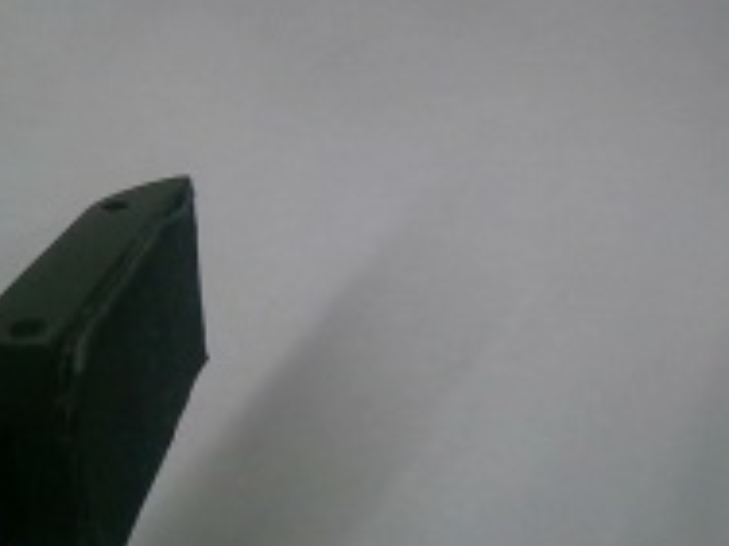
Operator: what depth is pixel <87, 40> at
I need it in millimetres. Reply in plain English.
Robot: Pixel <87, 40> is at a depth of 171 millimetres.
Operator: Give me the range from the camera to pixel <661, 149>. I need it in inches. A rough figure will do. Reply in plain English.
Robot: Seen from the camera, pixel <661, 149> lies at a depth of 7 inches.
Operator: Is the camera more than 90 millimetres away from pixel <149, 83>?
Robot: Yes.
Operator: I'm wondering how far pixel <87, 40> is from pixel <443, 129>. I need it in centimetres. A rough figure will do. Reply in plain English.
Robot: A string stretched from pixel <443, 129> to pixel <87, 40> would measure 8 centimetres.
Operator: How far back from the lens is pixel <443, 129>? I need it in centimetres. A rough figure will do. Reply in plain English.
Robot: In this image, the depth of pixel <443, 129> is roughly 18 centimetres.
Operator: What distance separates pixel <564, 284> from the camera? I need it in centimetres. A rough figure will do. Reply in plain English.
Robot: The distance from the camera to pixel <564, 284> is 17 centimetres.
